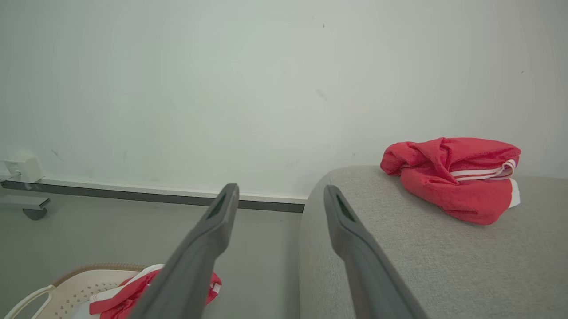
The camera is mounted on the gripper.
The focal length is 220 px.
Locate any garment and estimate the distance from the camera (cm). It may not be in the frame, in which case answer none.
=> (129, 292), 42.1 centimeters
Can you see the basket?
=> Yes.
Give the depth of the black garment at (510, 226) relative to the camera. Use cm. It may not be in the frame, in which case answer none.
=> none
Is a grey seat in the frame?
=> Yes.
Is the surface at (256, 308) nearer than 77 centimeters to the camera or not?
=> Yes.
